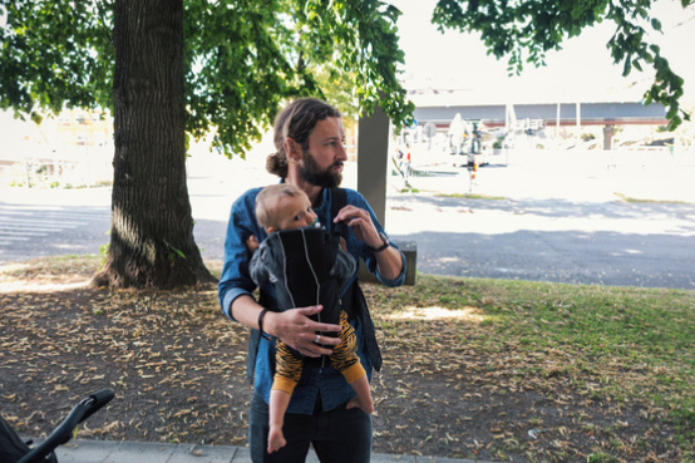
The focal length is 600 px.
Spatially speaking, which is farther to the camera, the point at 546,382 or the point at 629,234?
the point at 629,234

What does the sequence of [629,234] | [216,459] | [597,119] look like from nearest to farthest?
[216,459] < [629,234] < [597,119]

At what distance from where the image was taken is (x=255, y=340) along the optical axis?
2124mm

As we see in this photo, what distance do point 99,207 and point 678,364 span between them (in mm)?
18674

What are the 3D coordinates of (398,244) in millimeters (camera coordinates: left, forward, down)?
(-727, 8547, 182)

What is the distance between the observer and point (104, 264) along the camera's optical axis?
757cm

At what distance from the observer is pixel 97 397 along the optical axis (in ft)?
6.14

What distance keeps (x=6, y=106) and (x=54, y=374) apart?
6.69m

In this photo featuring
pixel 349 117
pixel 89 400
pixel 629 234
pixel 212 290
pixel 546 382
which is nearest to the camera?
pixel 89 400

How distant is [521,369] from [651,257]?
8.98 meters

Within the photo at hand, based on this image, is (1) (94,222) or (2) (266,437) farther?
(1) (94,222)

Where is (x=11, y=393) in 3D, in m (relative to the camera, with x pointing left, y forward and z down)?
(2.54, 4.63, 1.23)

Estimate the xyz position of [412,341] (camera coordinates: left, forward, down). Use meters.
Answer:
(-0.64, 5.90, 1.09)

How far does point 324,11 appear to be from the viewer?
7238 millimetres

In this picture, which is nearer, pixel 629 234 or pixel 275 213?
pixel 275 213

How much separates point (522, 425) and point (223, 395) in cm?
224

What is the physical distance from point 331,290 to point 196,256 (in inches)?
232

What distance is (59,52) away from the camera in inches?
388

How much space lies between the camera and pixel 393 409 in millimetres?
4445

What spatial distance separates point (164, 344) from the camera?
563 centimetres

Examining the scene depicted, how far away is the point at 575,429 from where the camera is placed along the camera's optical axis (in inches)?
164

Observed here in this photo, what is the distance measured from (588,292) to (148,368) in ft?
19.8

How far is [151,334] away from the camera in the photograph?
19.2 ft
